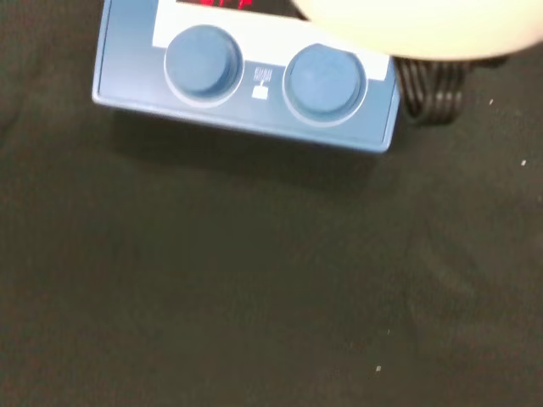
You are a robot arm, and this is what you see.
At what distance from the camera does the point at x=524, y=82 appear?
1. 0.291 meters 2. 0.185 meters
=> 1
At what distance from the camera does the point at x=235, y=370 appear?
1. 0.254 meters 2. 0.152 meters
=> 1
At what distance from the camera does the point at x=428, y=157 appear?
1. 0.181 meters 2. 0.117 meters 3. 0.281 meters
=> 3
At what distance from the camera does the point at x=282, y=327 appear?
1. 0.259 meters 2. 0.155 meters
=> 1
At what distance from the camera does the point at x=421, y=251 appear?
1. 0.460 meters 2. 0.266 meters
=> 2
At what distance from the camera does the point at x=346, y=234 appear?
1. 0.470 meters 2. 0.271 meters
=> 2
